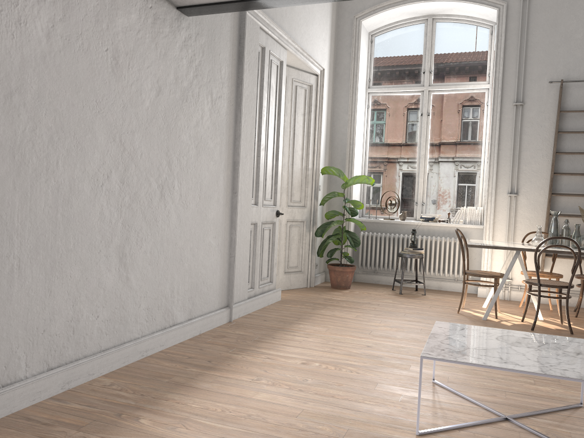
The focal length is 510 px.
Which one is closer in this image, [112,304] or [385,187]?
[112,304]

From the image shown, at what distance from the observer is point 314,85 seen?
21.7 ft

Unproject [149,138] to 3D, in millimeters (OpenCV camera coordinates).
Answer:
(-965, -570, 3415)

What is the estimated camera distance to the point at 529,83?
21.0ft

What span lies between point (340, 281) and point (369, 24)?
3.74m

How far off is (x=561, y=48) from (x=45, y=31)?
19.8ft

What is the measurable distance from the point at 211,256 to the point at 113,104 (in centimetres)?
164

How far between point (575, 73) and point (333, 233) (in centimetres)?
361

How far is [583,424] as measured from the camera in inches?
106

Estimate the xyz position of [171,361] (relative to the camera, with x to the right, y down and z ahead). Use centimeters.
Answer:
(-81, 93, 341)

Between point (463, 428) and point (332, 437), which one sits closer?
point (332, 437)

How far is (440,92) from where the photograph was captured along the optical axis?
727cm

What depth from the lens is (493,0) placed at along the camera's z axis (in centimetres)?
652

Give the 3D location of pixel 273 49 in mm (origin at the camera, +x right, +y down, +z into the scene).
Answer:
(-194, -1819, 5302)

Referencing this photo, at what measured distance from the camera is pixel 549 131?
250 inches

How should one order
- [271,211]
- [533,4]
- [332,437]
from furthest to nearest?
[533,4] > [271,211] > [332,437]

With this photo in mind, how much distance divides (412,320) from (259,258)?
5.49 ft

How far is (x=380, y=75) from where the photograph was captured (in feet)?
24.9

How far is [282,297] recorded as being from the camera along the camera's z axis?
5.96 m

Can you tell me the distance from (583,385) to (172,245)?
281 centimetres

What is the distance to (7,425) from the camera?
2361 mm

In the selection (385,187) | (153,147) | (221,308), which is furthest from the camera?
(385,187)
